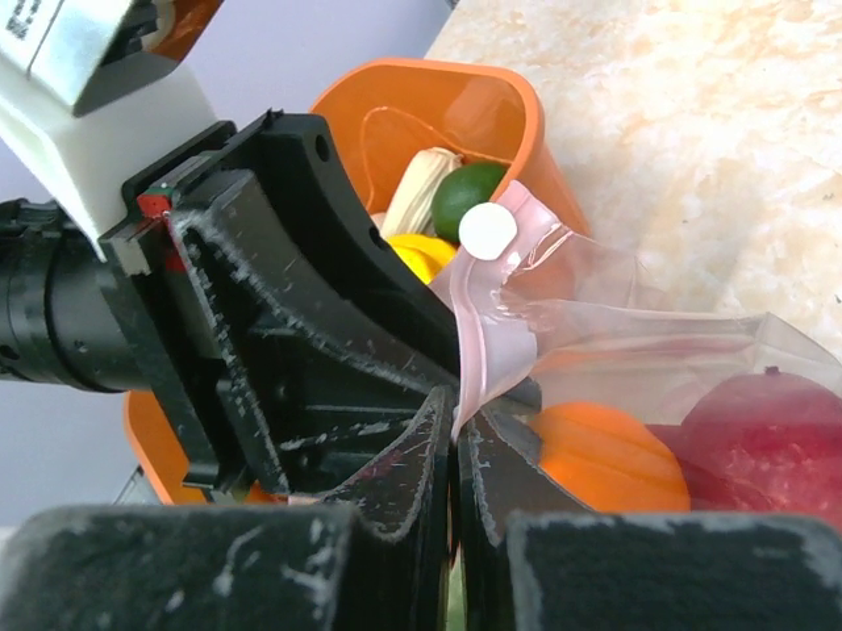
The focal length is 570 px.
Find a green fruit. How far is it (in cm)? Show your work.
Pixel: (469, 184)
Endpoints: (436, 231), (486, 162)
Size in pixels = √((486 − 436)² + (231 − 162)²) = 85 px
Actual size ≈ 7.6 cm
Distance from the camera = focal length × actual size / size in pixels = 570 × 7.6 / 85 = 51.0 cm
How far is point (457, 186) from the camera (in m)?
0.505
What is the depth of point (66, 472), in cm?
66.1
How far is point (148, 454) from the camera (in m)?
0.431
